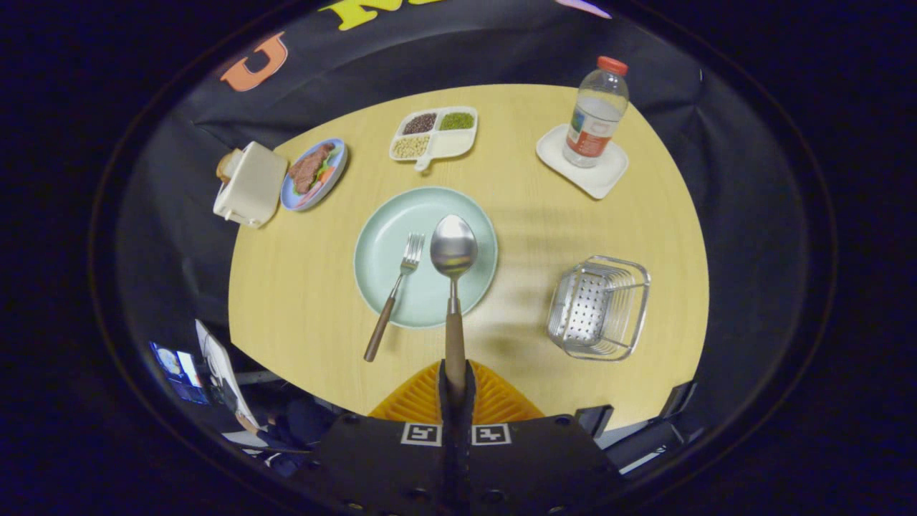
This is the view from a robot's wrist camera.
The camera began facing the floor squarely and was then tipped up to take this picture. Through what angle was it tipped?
19°

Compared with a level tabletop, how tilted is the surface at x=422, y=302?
3°

